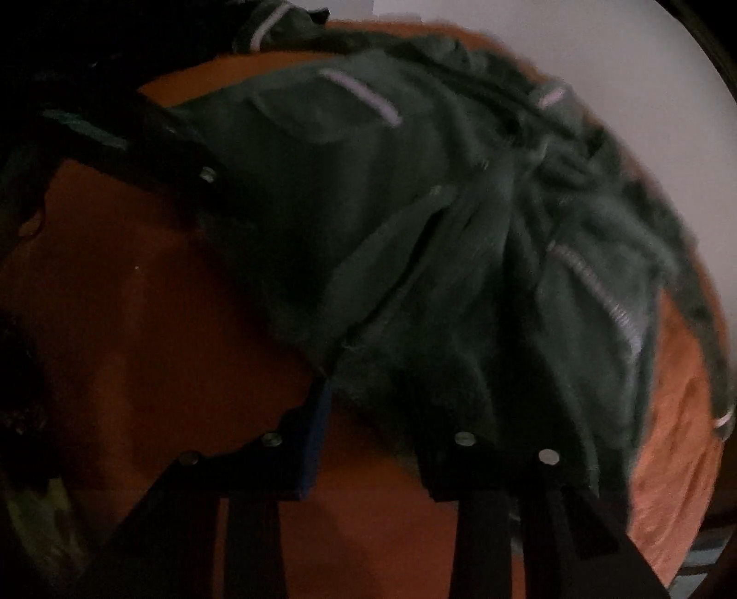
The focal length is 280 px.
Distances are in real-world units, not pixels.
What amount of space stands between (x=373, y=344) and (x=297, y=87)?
21.4 cm

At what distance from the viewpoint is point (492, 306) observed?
0.153 metres

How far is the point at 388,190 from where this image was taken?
15.6 centimetres

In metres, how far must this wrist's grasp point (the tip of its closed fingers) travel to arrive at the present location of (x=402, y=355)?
0.021

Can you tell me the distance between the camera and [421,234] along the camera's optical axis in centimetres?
14.7

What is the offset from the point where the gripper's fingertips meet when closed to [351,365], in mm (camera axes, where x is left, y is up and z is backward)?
(8, 11, 3)

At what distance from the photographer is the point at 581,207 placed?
18.7cm

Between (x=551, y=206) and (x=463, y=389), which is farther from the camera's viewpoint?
(x=551, y=206)

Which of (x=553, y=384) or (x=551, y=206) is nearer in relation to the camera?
(x=553, y=384)

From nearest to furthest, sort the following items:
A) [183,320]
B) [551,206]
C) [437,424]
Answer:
[437,424] → [183,320] → [551,206]

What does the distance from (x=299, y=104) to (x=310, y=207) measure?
0.105m

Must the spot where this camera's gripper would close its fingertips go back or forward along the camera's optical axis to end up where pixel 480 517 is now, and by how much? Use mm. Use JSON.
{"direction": "back", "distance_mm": 77}

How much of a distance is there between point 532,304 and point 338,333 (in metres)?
0.115

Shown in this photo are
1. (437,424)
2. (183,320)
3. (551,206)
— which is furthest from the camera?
(551,206)

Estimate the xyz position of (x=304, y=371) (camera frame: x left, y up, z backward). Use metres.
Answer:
(0.031, -0.030, -0.133)

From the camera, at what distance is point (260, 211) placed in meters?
0.138

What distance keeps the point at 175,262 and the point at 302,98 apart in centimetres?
15.4

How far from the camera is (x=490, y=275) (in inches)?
6.08

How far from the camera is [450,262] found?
14.2 cm

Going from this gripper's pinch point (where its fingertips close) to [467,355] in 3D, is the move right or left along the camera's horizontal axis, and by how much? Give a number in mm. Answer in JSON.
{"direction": "right", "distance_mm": 50}

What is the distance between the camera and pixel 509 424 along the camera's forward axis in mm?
130

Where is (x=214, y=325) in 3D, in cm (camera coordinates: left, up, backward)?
(7.9, -0.8, -13.1)

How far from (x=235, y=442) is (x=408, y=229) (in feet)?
0.447

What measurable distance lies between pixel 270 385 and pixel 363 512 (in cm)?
7.9

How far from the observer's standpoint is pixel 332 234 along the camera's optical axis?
13.8 centimetres

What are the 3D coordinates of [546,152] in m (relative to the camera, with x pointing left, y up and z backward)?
(-0.186, 0.162, -0.217)

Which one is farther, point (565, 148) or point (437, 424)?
point (565, 148)
